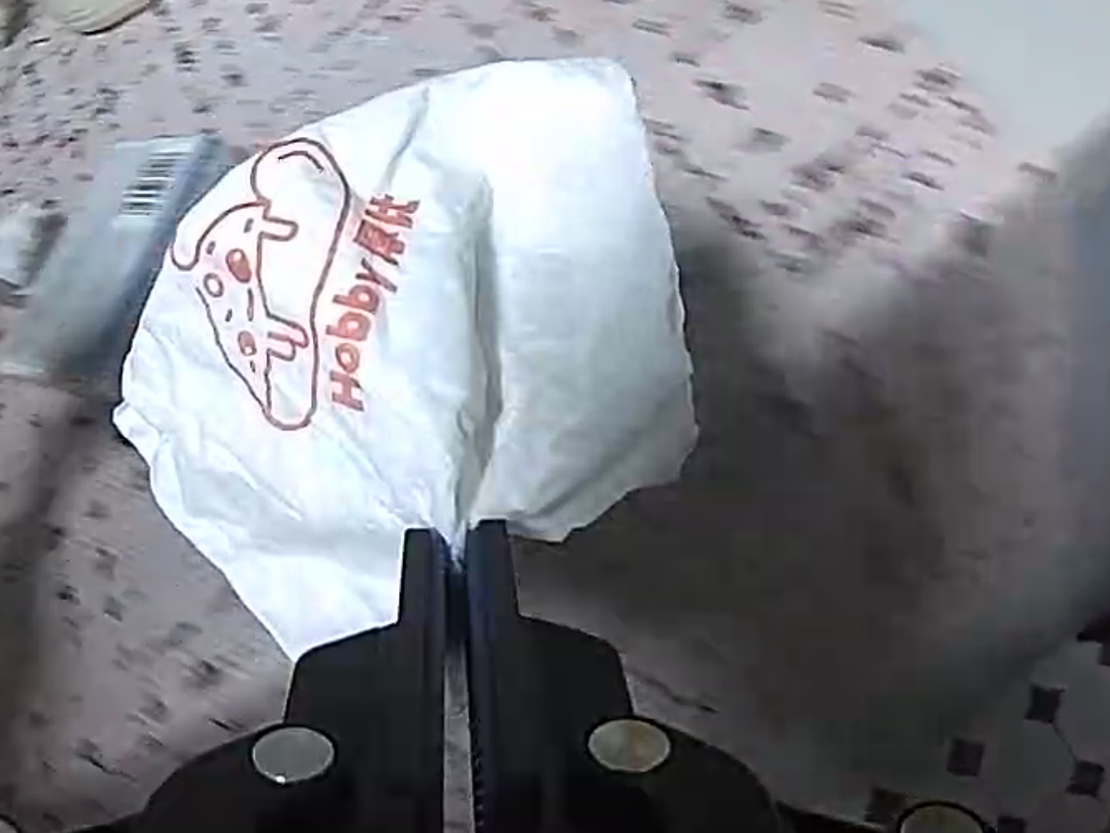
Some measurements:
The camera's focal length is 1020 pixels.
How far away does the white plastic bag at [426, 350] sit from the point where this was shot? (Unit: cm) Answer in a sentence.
The distance between the lens and the white plastic bag at [426, 350] is 13.2 cm.
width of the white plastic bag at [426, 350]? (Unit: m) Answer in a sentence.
The span of the white plastic bag at [426, 350] from edge to edge is 0.085 m.
